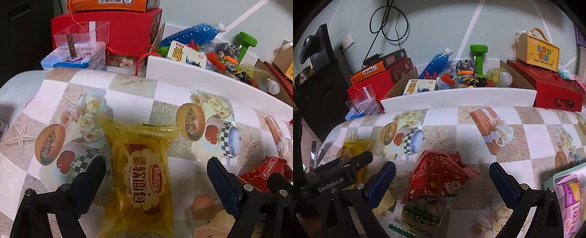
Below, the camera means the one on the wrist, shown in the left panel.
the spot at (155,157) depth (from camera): 9.5 centimeters
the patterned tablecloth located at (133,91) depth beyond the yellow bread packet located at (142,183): 9.5 centimeters
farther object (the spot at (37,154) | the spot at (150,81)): the spot at (150,81)
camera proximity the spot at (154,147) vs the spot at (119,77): the spot at (154,147)
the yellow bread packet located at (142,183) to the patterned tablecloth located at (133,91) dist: 12.3 centimeters
